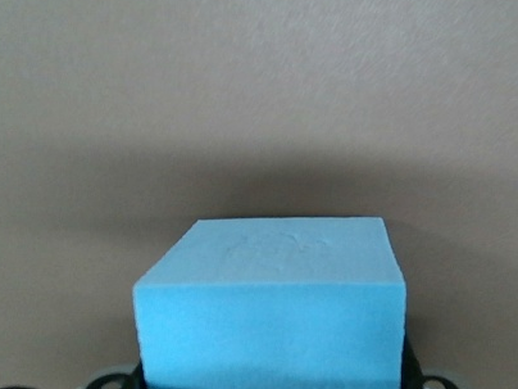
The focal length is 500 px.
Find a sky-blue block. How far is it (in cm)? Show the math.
Pixel: (269, 319)
Edges: (139, 335), (403, 335)
Span in the image = 403 − 139 = 264 px
Physical span ≈ 6.0 cm
Distance = focal length × physical span / span in the image = 500 × 6.0 / 264 = 11.4 cm
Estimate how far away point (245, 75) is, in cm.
15.4
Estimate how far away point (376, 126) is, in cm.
15.5
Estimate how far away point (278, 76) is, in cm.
15.4
